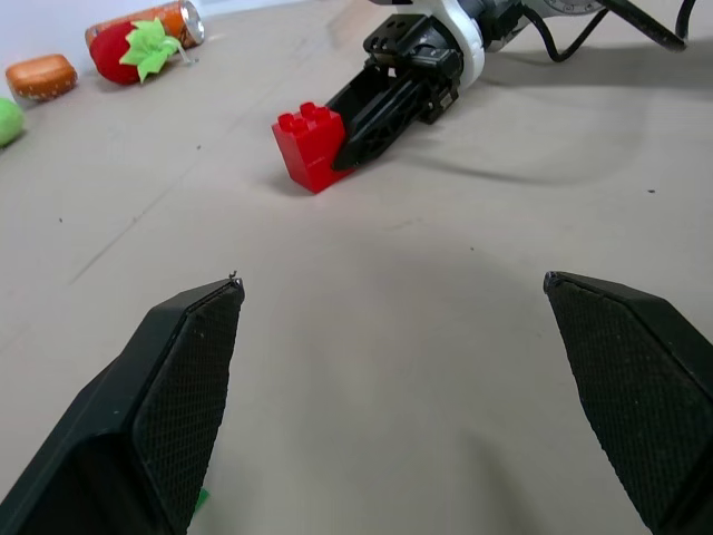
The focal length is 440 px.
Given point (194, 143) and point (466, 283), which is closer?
point (466, 283)

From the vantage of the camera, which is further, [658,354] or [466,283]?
[466,283]

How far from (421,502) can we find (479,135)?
206 mm

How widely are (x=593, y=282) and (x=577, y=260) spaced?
9.9 cm

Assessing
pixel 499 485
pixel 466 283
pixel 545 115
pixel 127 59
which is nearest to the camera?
pixel 499 485

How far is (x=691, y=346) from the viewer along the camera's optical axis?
6.5cm

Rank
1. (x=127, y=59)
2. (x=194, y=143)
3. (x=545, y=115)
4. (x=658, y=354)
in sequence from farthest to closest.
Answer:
(x=127, y=59) > (x=194, y=143) > (x=545, y=115) > (x=658, y=354)

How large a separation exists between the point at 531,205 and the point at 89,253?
0.263m

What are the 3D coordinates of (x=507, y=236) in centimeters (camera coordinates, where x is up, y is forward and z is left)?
(1.5, 20.1, -6.9)

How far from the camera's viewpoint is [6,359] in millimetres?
221

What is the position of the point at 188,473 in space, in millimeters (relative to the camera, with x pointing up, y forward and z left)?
(-33, 70, 27)

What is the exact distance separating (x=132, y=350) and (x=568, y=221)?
0.188m

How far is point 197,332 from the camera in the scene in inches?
2.95

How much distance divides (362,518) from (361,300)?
9.0 cm

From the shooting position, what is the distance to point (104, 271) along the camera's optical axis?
26.0 cm

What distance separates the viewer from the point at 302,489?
139mm

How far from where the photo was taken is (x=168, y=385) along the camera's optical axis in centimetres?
6.5

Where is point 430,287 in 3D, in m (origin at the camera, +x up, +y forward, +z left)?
(-0.008, 0.191, -0.032)

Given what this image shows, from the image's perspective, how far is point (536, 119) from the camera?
0.846 feet

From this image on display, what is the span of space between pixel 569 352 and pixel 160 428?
0.265 feet

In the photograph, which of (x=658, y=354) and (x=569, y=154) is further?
(x=569, y=154)

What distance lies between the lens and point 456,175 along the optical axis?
23.9 centimetres

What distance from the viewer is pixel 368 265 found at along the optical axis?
0.210m
